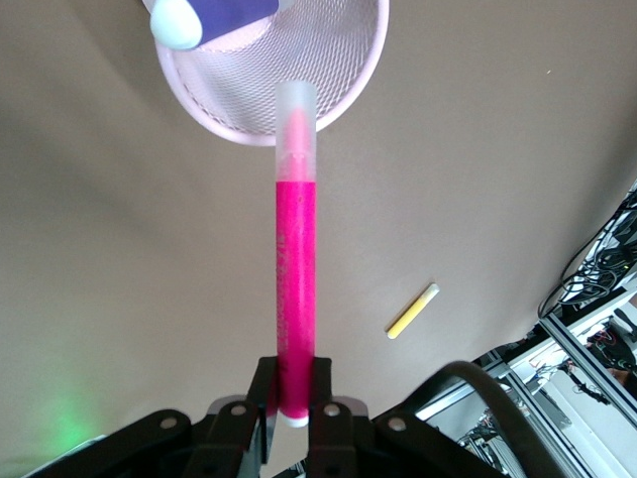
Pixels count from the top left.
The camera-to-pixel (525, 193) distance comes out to 54.2 cm.
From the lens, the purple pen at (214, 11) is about 11.8 cm away.
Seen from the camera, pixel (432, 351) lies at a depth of 90.8 cm.
